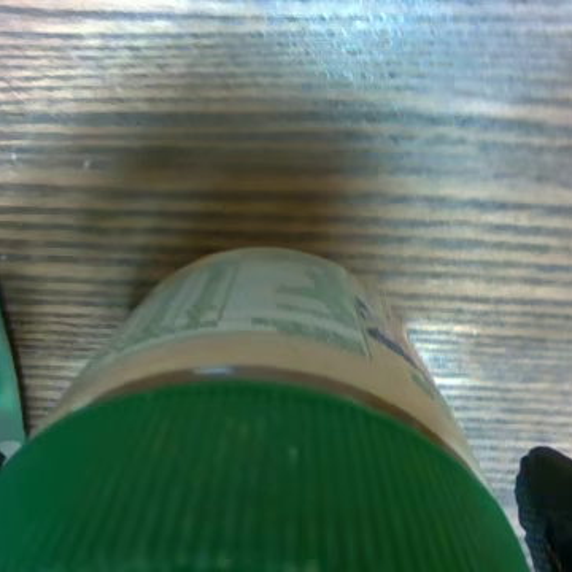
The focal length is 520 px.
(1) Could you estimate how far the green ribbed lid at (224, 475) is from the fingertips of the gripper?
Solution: Estimated at 5.0 cm.
